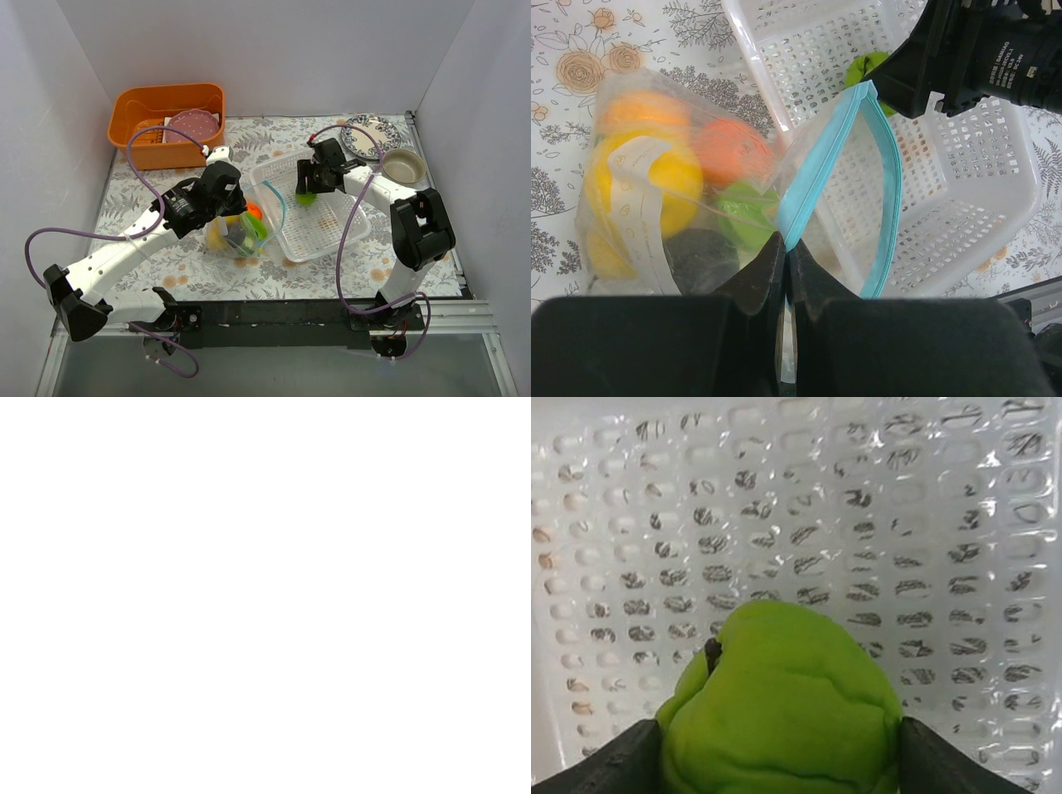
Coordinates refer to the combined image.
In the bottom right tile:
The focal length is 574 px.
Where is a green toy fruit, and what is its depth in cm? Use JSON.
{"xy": [779, 732], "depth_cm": 13.0}
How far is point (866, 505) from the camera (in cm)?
17.3
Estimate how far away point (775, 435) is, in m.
0.174
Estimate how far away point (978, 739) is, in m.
0.186
